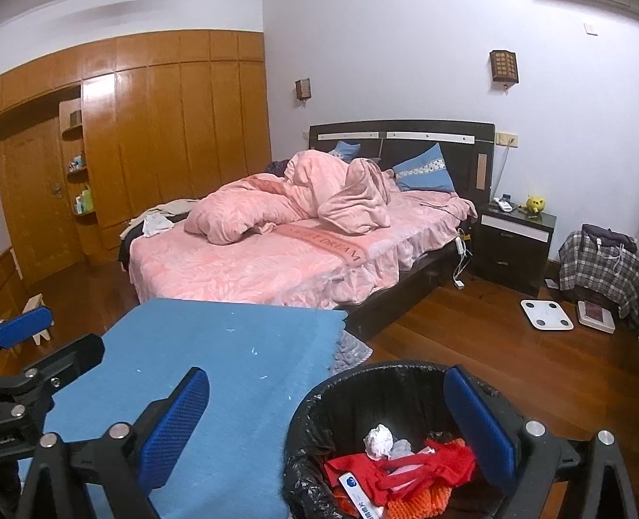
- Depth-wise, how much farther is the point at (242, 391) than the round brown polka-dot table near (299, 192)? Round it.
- can't see any round brown polka-dot table
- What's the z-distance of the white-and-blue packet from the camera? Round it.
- 13 inches
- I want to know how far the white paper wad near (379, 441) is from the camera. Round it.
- 16 inches
